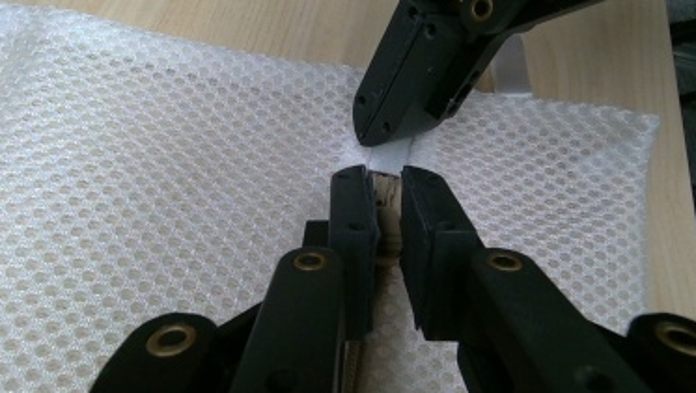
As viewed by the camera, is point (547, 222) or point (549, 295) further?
point (547, 222)

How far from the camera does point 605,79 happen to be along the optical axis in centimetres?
14.9

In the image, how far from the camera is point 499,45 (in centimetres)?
9.3

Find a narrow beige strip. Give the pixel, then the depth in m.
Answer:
[389,196], 0.107 m

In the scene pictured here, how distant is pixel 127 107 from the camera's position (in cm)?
12.5

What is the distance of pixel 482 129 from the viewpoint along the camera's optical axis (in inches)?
5.26

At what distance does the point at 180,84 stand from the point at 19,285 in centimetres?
7.1

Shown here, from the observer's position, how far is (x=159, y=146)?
12.2 cm

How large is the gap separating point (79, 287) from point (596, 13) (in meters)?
0.202

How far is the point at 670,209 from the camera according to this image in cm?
13.1

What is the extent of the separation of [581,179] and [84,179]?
5.93 inches

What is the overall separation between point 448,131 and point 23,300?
0.419 feet

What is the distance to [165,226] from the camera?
11.3 centimetres

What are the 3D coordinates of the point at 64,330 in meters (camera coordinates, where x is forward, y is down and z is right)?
(0.101, 0.033, -0.070)

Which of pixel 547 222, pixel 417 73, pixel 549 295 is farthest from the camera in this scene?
pixel 547 222

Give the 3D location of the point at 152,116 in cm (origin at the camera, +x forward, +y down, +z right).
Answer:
(12.6, -2.5, -6.0)

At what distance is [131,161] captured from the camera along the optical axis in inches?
4.67

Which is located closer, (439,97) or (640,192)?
(439,97)
